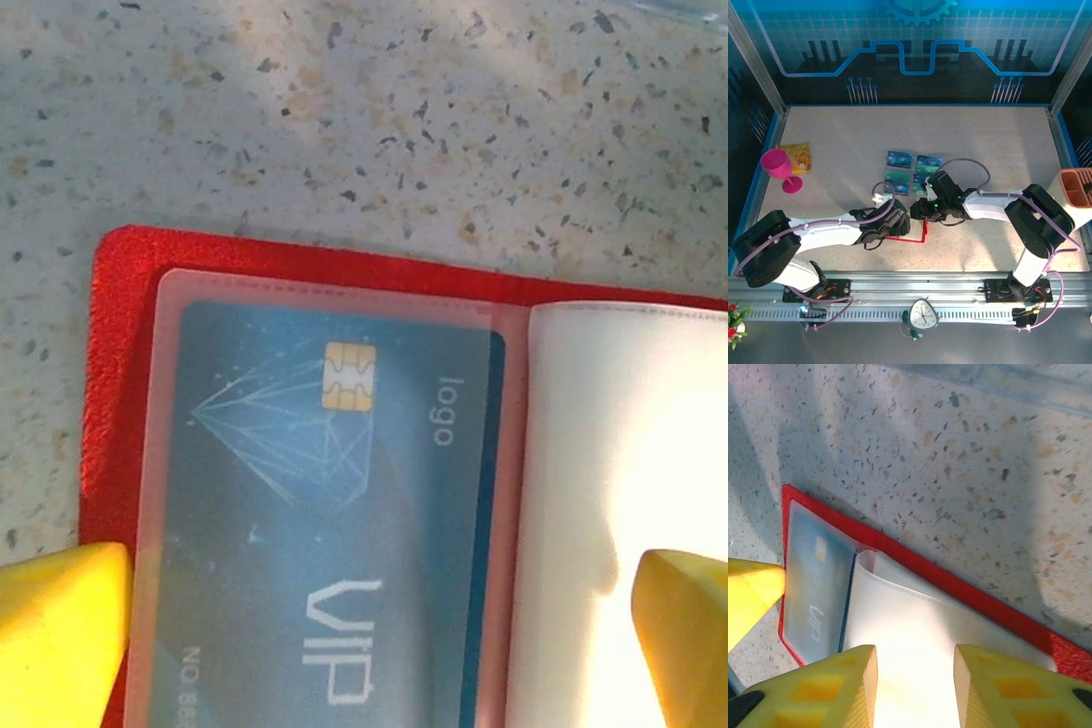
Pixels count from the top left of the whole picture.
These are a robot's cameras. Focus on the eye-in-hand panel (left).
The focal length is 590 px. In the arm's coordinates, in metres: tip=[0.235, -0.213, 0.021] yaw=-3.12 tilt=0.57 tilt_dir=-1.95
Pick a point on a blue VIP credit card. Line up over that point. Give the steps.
Blue VIP credit card: pixel (328, 501)
Where the gripper would land: (370, 566)
Gap right in the picture ≈ -0.008 m
Gap up in the picture ≈ 0.011 m
Picture right, in the arm's axes = (cos(yaw), sin(yaw)) = (cos(-3.12), sin(-3.12)) = (-1.000, -0.022)
Picture up, in the arm's axes = (-sin(yaw), cos(yaw)) = (0.022, -1.000)
Move = gap right × picture right + gap up × picture up = -0.008 × (-1.000, -0.022) + 0.011 × (0.022, -1.000) = (0.008, -0.011) m
Goal = tip + move = (0.235, -0.213) + (0.008, -0.011) = (0.243, -0.224) m
Length of the move = √(0.008² + (-0.011)²) = 0.014 m
Lined up before the move (within 0.02 m)? 0.014 < 0.02, so yes
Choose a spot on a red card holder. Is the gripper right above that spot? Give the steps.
Red card holder: pixel (116, 379)
Where the gripper would land: (370, 566)
Gap right in the picture ≈ -0.042 m
Gap up in the picture ≈ 0.032 m
Picture right, in the arm's axes = (cos(yaw), sin(yaw)) = (cos(-3.12), sin(-3.12)) = (-1.000, -0.022)
Picture up, in the arm's axes = (-sin(yaw), cos(yaw)) = (0.022, -1.000)
Move = gap right × picture right + gap up × picture up = -0.042 × (-1.000, -0.022) + 0.032 × (0.022, -1.000) = (0.043, -0.031) m
Goal = tip + move = (0.235, -0.213) + (0.043, -0.031) = (0.278, -0.244) m
Length of the move = √(0.043² + (-0.031)²) = 0.053 m
Lined up (within 0.02 m)? 0.053 ≥ 0.02, so no
